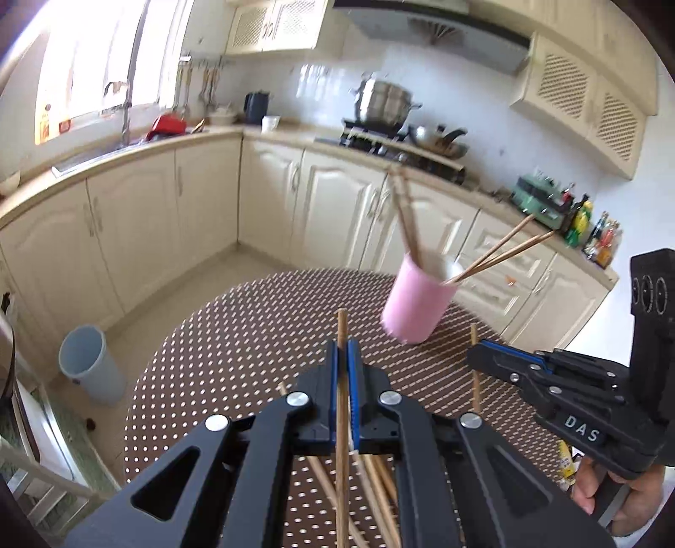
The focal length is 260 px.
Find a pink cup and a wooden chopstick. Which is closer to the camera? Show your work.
Pink cup: at (418, 301), depth ~ 31.7 cm
Wooden chopstick: at (315, 463), depth ~ 20.6 cm
Depths: 20.6 < 31.7
Closer to the camera: wooden chopstick
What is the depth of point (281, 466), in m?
0.050
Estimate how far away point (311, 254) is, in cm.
140.1
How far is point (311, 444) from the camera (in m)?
0.064
